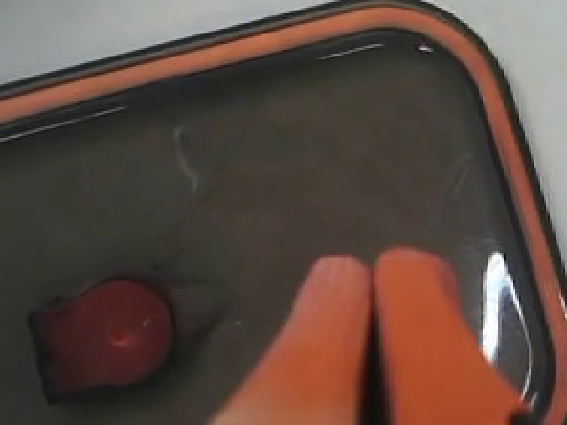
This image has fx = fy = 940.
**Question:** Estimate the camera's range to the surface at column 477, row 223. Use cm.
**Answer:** ~29.0 cm.

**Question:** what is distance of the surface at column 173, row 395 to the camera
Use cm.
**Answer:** ~29.1 cm.

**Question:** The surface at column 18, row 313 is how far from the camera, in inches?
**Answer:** ~11.4 in.

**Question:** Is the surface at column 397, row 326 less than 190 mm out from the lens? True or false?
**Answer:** True.

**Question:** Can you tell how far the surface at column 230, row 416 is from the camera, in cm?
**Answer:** ~8.4 cm.

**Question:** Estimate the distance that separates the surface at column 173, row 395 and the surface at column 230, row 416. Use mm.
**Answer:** ~213 mm.

